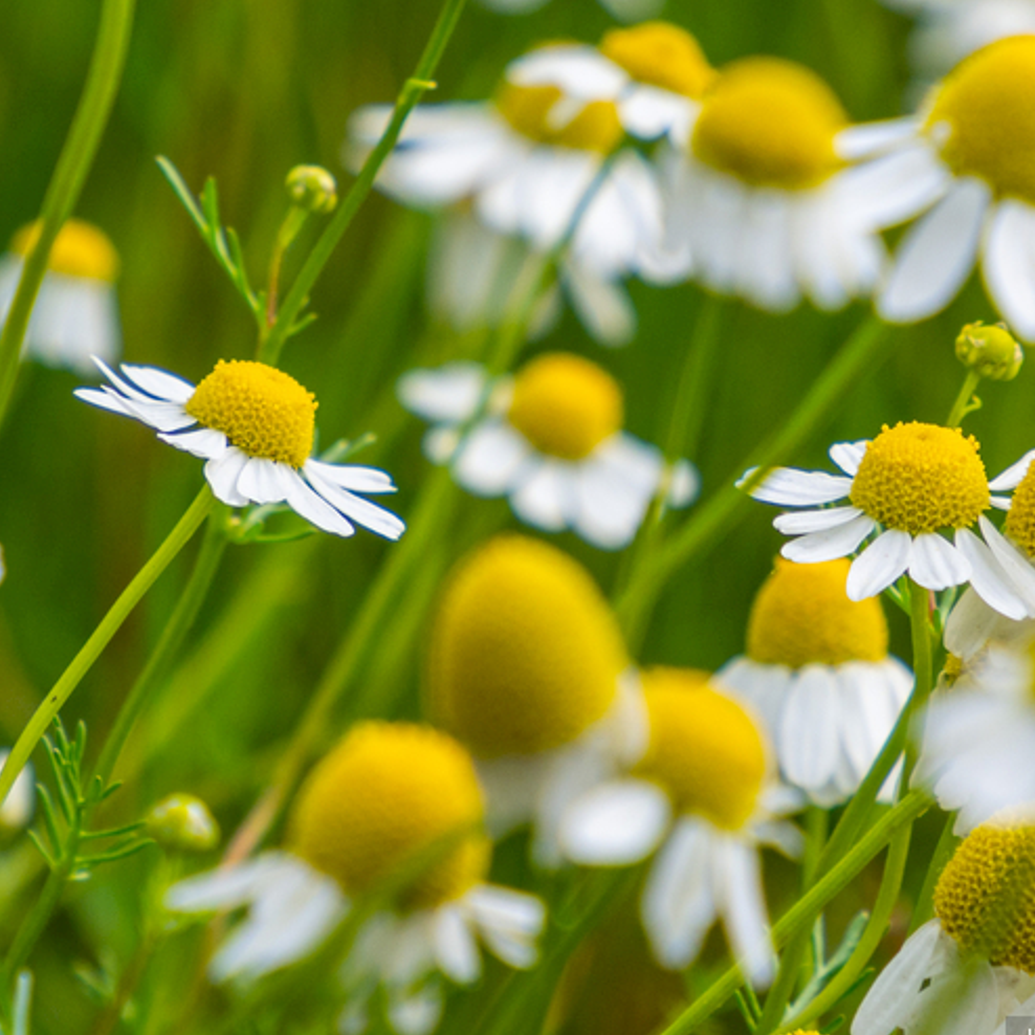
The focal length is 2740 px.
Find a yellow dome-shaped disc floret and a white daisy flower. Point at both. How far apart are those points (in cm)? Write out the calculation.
Yellow dome-shaped disc floret: at (522, 650), depth ≈ 9.9 cm
White daisy flower: at (365, 853), depth ≈ 10.6 cm
Gap in the image plane ≈ 1.1 cm
Depth gap = 10.6 - 9.9 = 0.7 cm
Distance = sqrt(gap in the image plane^2 + depth gap^2) = sqrt(1.1^2 + 0.7^2) = 1.3 cm
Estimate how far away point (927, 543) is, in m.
0.115
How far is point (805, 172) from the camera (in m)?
0.175
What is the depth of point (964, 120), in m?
0.161
